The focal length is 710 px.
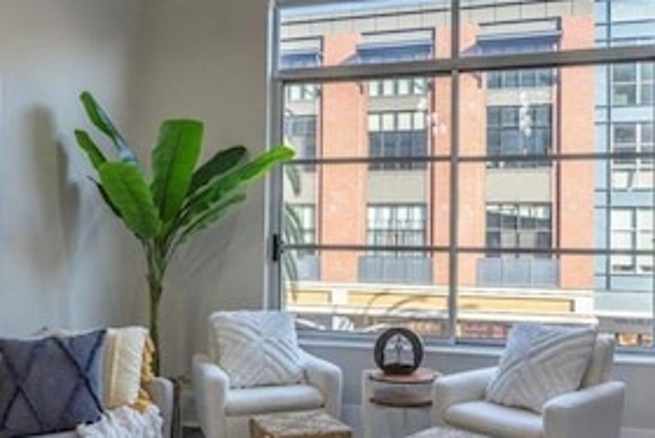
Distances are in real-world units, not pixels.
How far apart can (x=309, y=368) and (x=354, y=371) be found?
0.66m

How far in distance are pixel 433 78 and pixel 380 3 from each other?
0.69 m

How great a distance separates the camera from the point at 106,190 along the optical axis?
4.35 meters

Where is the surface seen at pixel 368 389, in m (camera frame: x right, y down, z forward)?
(0.25, 1.03, 4.25)

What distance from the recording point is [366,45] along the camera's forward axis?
5.22 meters

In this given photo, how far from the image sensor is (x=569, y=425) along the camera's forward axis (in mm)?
3424

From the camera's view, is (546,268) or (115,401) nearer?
(115,401)

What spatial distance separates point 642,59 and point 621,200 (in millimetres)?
906

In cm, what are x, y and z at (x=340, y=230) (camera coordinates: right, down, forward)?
(9, 9, 524)

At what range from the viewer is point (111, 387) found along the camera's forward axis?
3721 millimetres

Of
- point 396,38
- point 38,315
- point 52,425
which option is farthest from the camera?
point 396,38

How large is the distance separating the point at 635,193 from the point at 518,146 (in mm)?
806

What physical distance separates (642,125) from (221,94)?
2937 millimetres

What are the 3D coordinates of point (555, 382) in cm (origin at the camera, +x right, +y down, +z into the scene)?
(123, 89, 382)

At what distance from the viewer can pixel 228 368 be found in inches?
175

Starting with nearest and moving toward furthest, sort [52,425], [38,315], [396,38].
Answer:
[52,425] → [38,315] → [396,38]

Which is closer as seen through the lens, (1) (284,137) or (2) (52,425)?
(2) (52,425)

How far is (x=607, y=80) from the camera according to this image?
4694 mm

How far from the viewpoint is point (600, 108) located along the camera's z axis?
4.71 m

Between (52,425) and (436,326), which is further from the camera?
(436,326)

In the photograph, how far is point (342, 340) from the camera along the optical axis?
5110 mm

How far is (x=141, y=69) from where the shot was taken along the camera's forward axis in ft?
18.0

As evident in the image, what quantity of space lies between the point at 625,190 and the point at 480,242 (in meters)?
0.99
